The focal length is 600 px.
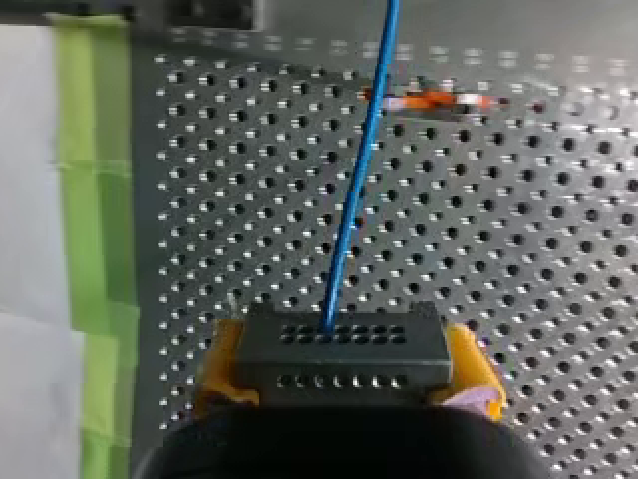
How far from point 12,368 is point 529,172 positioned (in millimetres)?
401

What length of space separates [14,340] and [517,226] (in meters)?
0.37

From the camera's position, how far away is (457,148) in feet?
1.19

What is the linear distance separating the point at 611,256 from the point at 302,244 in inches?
7.55

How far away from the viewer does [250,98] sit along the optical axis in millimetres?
380

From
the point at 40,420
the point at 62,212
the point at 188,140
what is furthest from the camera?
the point at 40,420

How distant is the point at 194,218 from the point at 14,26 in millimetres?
166

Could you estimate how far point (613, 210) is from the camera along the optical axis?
13.99 inches

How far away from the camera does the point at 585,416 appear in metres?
0.39

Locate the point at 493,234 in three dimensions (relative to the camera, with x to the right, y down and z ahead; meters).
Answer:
(0.109, -0.003, 0.372)

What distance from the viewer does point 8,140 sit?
417 mm

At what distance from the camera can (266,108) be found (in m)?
0.38

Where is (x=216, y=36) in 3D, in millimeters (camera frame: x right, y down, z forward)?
(-63, -124, 375)

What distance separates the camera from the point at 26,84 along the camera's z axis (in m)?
0.41

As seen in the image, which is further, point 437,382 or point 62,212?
point 62,212

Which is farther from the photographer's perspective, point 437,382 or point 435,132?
point 435,132

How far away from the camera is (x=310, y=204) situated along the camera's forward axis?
39.1 centimetres

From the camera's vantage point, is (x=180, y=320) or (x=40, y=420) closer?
(x=180, y=320)

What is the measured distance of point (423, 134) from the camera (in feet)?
1.20

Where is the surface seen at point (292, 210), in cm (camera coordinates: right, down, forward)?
(-1.8, -1.9, 39.2)

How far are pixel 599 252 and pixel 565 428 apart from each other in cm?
12.1

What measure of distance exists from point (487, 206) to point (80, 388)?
32.4cm

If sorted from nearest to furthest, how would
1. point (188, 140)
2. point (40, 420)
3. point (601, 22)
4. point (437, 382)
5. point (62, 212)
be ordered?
point (437, 382), point (601, 22), point (188, 140), point (62, 212), point (40, 420)
